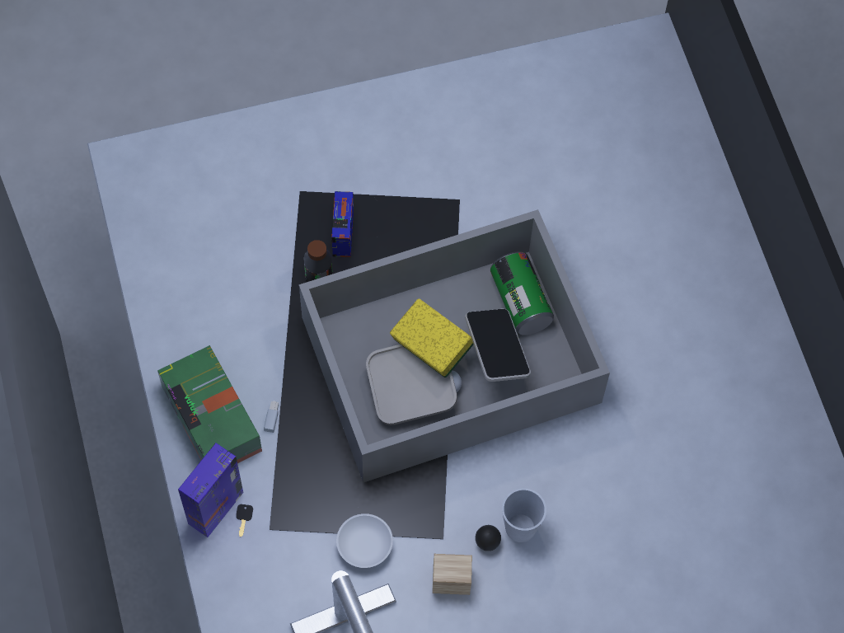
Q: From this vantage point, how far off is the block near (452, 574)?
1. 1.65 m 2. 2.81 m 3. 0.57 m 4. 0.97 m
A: 2
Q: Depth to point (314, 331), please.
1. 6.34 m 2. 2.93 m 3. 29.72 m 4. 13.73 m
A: 2
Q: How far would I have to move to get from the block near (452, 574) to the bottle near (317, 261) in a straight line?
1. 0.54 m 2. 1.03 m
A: 1
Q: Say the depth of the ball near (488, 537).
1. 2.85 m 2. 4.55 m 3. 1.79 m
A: 1
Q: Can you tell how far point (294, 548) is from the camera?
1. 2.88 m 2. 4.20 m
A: 1
